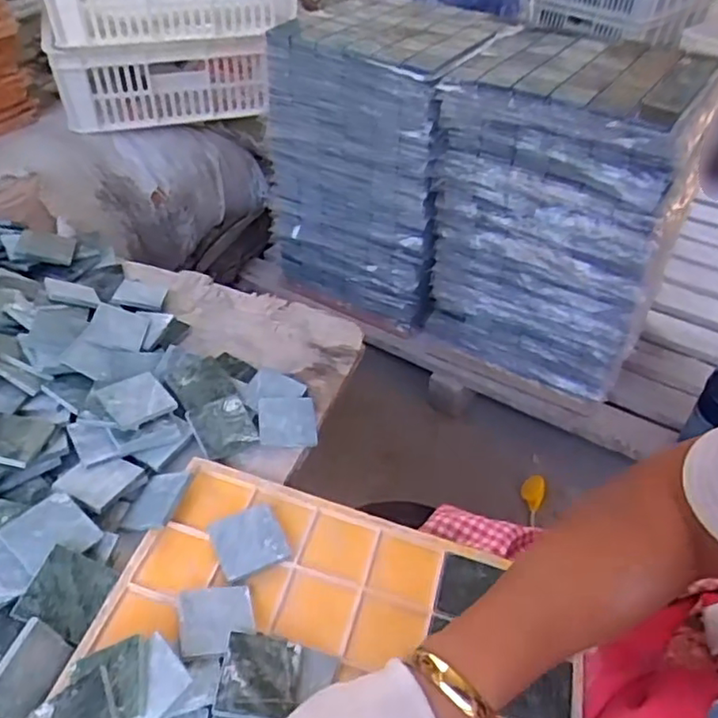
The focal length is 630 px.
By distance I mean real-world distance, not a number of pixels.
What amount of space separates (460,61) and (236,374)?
0.643m

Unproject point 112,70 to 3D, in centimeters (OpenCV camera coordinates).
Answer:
(-44.6, -52.2, 114.0)

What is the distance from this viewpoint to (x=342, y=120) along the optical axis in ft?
3.736

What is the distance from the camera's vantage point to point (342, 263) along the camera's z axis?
126.6 centimetres

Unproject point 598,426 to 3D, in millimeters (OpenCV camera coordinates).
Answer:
(402, 113, 1064)

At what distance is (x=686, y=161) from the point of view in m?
0.784

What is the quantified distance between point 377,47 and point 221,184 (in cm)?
47.1

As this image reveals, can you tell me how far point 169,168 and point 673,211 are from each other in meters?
0.891

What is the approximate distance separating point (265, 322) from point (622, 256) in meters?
0.523

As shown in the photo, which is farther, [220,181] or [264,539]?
[220,181]

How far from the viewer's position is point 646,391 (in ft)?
3.760

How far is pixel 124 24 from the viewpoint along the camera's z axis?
1136mm

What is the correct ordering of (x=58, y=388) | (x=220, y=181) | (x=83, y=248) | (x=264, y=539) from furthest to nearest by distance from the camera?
1. (x=220, y=181)
2. (x=83, y=248)
3. (x=58, y=388)
4. (x=264, y=539)

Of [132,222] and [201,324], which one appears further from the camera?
[132,222]

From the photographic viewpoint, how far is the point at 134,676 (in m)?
0.380

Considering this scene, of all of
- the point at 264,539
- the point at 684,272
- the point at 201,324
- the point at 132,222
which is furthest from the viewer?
the point at 684,272

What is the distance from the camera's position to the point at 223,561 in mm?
451

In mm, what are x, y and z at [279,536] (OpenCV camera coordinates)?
(-60, 132, 475)

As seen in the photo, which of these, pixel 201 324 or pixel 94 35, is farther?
pixel 94 35

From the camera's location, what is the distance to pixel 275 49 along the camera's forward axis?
116.8 centimetres

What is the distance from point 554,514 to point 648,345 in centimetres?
41.0

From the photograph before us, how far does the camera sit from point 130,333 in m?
0.590

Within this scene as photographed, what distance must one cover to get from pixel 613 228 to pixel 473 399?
0.447 metres
